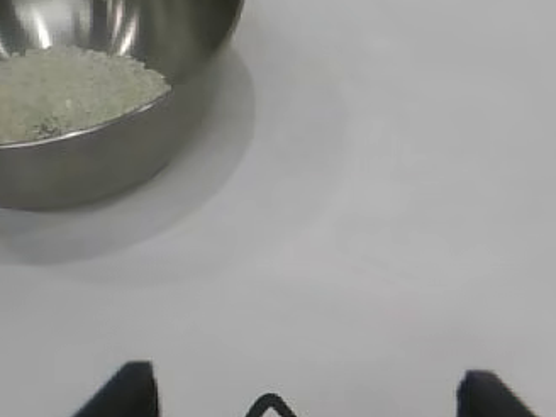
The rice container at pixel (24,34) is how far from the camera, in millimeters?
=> About 474 mm.
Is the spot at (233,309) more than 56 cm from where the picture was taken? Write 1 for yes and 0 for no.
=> 0
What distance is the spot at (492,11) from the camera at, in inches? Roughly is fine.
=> About 21 in.
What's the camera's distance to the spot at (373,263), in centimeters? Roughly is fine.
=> About 40 cm.
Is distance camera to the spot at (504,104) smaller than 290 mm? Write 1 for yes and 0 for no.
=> 0
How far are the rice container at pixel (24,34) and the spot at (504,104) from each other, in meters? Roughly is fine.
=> About 0.26 m.
